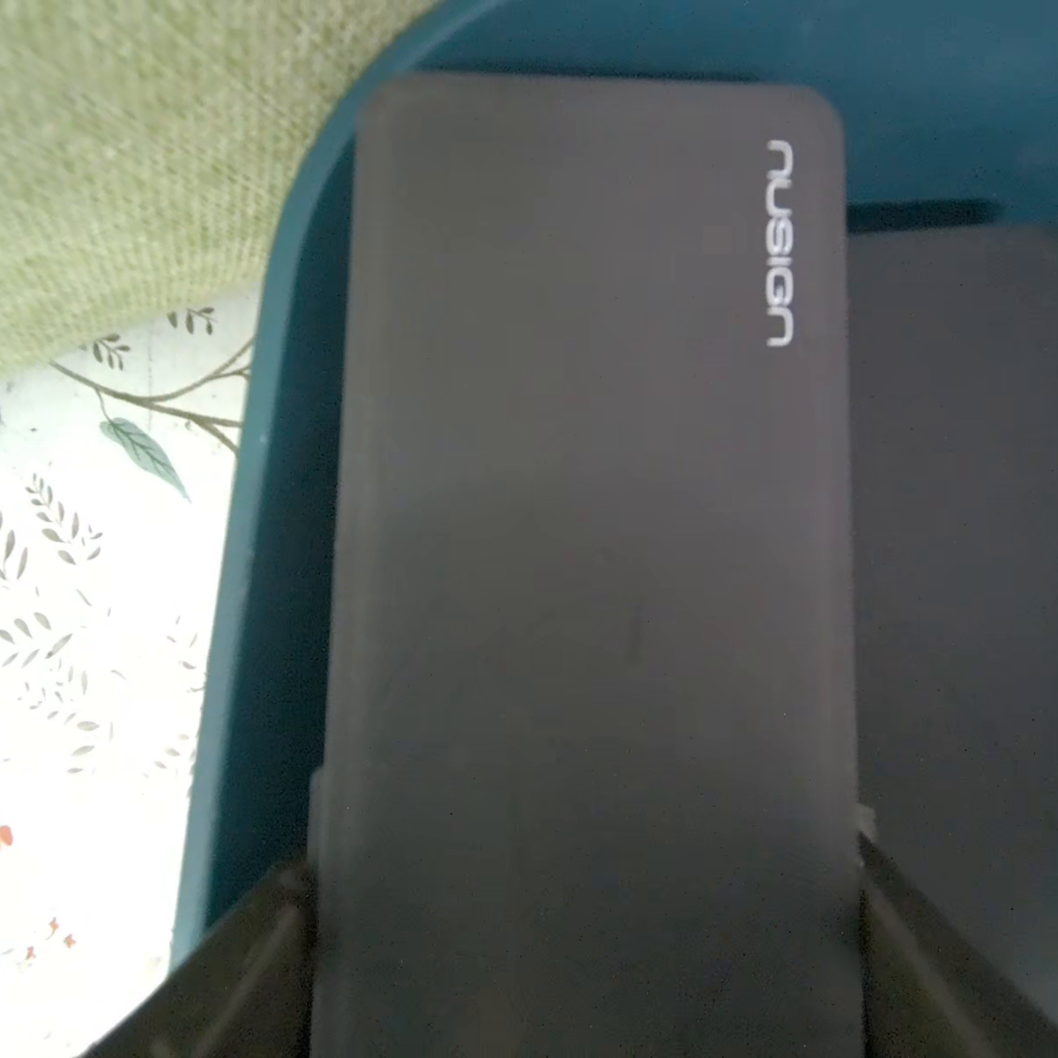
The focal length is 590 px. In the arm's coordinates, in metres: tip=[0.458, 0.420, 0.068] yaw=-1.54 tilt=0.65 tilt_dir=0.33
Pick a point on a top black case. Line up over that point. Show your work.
Top black case: at (588, 550)
Going straight down, the gripper lands at: (631, 778)
Error right in the picture ≈ 0.005 m, after correcting for the viewing angle (in raw pixels, the point is left of the landing spot)
Error up in the picture ≈ 0.044 m
Picture right, in the arm's axes = (cos(yaw), sin(yaw)) = (cos(-1.54), sin(-1.54)) = (0.031, -1.000)
Picture up, in the arm's axes = (-sin(yaw), cos(yaw)) = (1.000, 0.031)
Move = error right × picture right + error up × picture up = 0.005 × (0.031, -1.000) + 0.044 × (1.000, 0.031) = (0.044, -0.004) m
New position = tip + move = (0.458, 0.420) + (0.044, -0.004) = (0.502, 0.416) m
Length of the move = √(0.044² + (-0.004)²) = 0.044 m
Lined up before the move (within 0.02 m)? 0.044 ≥ 0.02, so no
